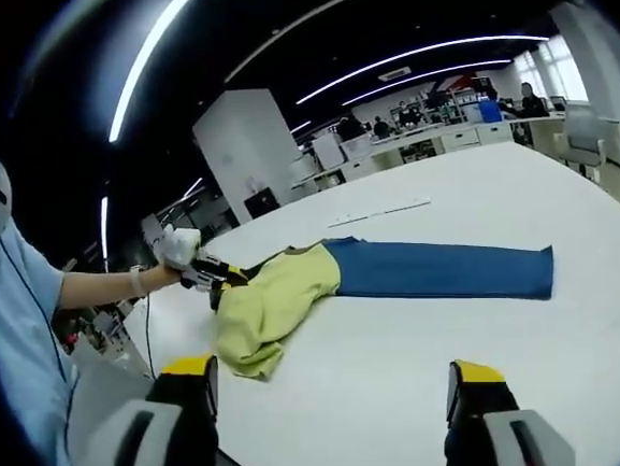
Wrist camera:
From the viewpoint of this photo, the spot at pixel <220, 112> is 2736 millimeters away.
Seen from the camera, the garment at <268, 308> lies at a depth of 356 millimeters.
The actual distance between the garment at <268, 308> and the spot at pixel <355, 370> is close to 200 millimeters.
The range from the camera to the spot at pixel <336, 391> is 180 millimeters.
Going straight from the spot at pixel <242, 208> to the spot at pixel <336, 391> covers 3309 millimeters.
The camera sees the spot at pixel <355, 370> at a depth of 193 millimeters.
The spot at pixel <328, 410> lies at roughly 162 millimeters from the camera.
Measured from the camera, the spot at pixel <242, 208> is 3277 millimeters away.
